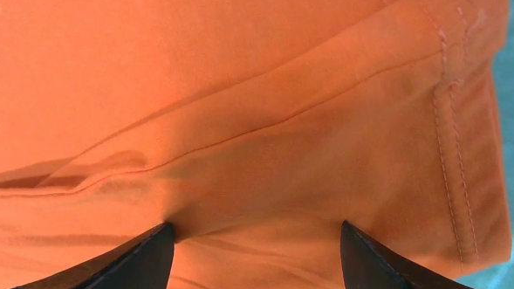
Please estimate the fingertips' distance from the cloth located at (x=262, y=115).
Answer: Approximately 5.1 cm.
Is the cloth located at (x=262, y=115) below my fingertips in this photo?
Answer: No.
